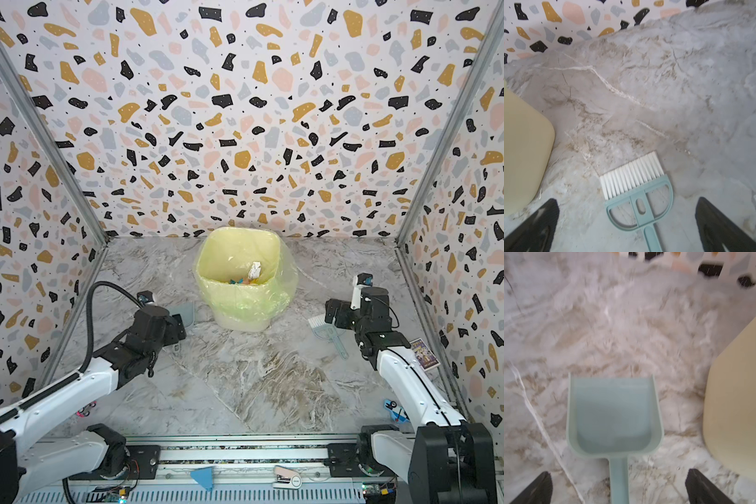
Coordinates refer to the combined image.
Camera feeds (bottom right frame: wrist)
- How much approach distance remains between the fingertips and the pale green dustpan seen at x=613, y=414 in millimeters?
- Roughly 125 mm
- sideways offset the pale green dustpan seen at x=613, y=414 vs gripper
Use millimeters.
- Left: 5 mm
